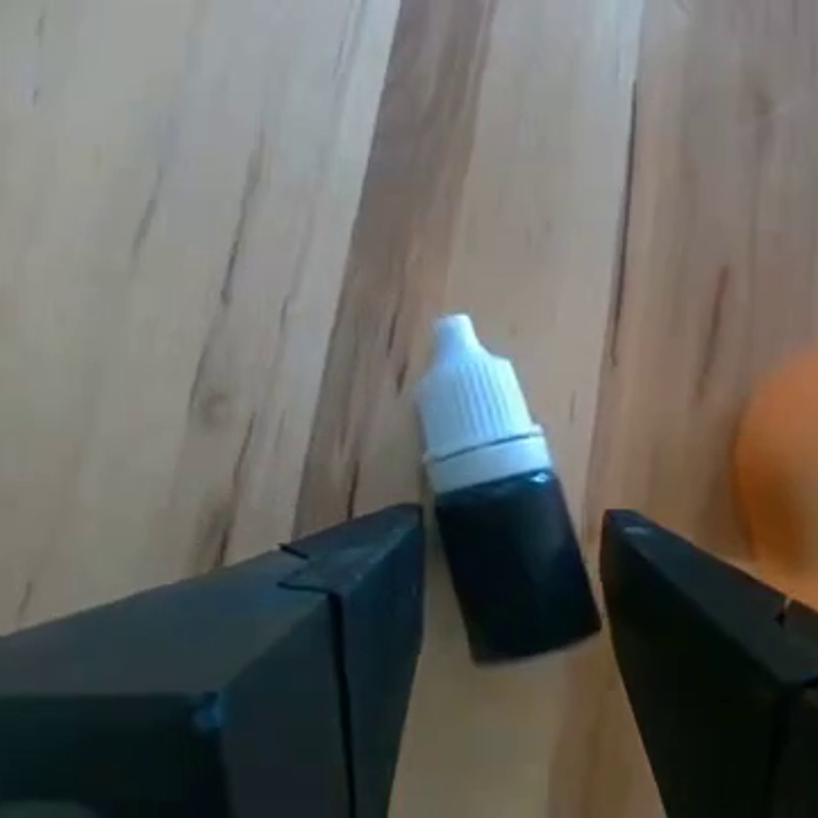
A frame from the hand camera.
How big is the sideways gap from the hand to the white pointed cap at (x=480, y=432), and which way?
Left by 0.007 m.

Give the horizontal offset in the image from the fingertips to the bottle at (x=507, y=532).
Left by 0.003 m.

